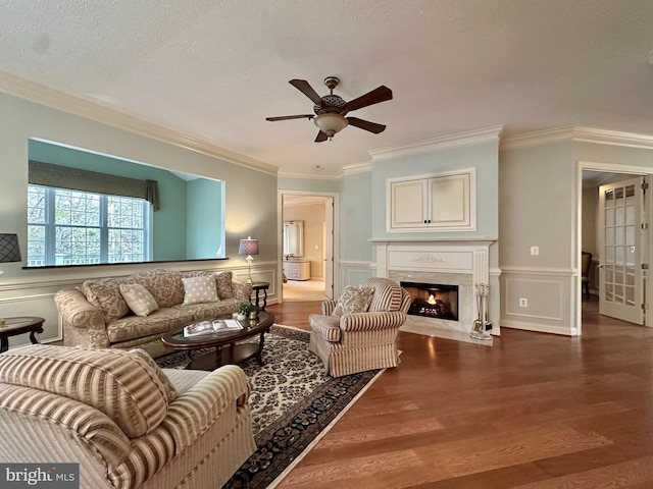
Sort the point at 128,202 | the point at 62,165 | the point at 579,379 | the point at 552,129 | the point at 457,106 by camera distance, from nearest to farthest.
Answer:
the point at 579,379
the point at 457,106
the point at 552,129
the point at 62,165
the point at 128,202

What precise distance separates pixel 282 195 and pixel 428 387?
4578 mm

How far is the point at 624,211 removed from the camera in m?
4.68

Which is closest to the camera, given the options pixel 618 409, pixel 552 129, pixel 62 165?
pixel 618 409

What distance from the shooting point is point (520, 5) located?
1.89 meters

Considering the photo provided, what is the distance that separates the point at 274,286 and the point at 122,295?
3.00 meters

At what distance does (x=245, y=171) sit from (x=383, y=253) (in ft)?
9.42

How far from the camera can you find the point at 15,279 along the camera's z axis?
2797 mm

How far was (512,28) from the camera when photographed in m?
2.08

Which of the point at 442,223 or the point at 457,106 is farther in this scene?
the point at 442,223

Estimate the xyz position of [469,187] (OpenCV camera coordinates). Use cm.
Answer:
(203, -80, 412)

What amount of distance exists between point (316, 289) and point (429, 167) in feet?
14.9

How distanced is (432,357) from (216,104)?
370 cm

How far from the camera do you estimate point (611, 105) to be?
129 inches

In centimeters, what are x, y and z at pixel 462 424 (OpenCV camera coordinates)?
(94, 124, 201)

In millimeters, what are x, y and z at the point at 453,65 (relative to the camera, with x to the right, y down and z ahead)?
(1098, -1547, 2516)

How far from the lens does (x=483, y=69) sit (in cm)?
257

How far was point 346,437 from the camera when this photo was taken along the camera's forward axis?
1874 mm

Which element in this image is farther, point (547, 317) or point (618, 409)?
point (547, 317)

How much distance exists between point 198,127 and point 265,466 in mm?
3917

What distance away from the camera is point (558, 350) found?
11.1 ft

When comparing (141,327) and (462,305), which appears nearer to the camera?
(141,327)

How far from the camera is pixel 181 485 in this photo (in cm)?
118
